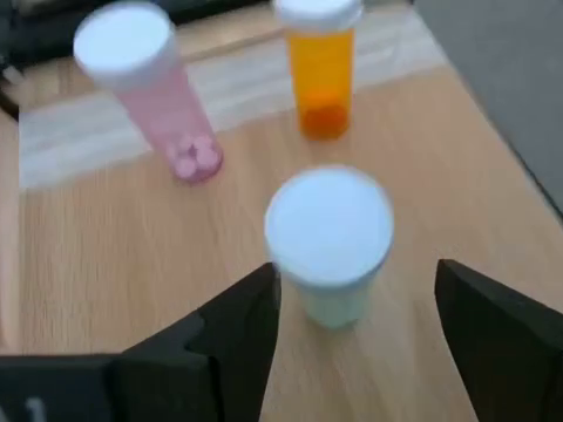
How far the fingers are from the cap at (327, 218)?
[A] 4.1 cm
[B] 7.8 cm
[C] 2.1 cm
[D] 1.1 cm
[A]
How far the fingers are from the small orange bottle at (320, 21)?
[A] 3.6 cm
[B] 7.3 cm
[B]
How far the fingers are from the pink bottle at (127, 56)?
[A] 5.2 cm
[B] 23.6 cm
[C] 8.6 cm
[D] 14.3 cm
[C]
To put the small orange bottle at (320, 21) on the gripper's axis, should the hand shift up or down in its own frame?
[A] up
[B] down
[A]
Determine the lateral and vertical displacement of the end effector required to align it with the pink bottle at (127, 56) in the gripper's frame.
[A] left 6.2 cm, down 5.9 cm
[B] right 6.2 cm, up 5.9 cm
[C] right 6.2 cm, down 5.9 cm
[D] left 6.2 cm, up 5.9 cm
[D]
